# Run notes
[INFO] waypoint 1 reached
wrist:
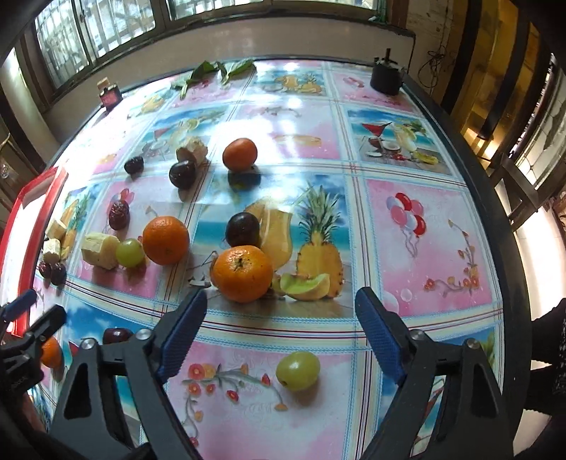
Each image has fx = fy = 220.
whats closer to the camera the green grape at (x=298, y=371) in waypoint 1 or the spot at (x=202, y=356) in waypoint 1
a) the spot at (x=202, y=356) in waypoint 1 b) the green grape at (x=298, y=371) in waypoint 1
b
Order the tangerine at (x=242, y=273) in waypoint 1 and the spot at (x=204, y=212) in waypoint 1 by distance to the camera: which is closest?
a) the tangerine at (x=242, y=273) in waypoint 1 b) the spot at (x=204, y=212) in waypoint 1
a
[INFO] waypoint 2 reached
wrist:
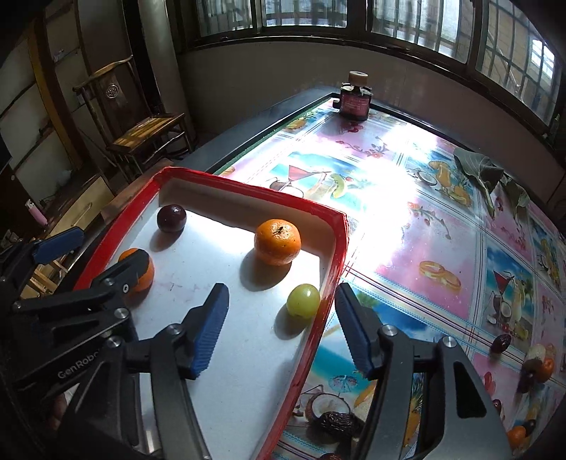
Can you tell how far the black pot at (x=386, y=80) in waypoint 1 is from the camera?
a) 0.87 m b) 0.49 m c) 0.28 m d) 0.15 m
c
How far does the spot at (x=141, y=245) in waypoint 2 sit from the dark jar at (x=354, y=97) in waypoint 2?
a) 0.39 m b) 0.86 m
a
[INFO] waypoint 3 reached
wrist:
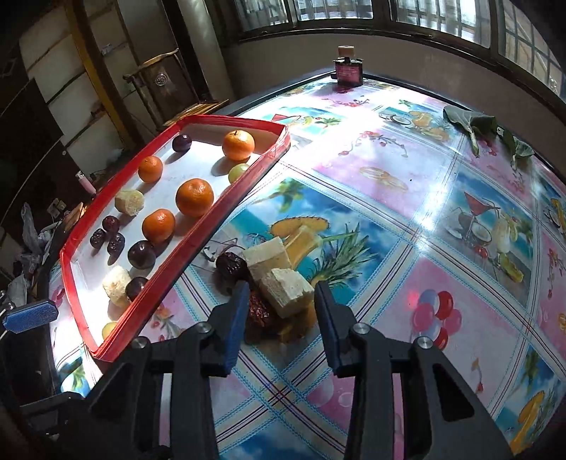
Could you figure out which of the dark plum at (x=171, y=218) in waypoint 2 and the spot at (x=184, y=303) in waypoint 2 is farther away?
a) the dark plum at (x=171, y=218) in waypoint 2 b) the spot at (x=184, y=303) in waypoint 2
a
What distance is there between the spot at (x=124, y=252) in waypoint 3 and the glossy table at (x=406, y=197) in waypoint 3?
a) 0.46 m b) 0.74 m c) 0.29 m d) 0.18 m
c
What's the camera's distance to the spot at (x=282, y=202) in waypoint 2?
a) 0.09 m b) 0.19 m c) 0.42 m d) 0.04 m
b
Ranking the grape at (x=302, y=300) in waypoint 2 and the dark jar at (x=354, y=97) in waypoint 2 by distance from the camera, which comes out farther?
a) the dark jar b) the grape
a
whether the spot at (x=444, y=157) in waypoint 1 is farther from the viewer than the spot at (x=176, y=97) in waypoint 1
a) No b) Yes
a
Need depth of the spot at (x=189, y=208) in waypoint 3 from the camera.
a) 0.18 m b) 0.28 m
a
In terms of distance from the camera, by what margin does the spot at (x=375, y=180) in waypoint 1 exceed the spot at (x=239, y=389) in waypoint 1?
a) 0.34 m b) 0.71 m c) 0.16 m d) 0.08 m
d
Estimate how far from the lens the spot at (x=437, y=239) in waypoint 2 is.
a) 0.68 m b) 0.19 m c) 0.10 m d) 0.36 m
b
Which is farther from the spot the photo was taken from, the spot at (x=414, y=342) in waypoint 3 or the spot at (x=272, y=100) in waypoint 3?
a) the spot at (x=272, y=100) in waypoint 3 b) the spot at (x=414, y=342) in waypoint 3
a
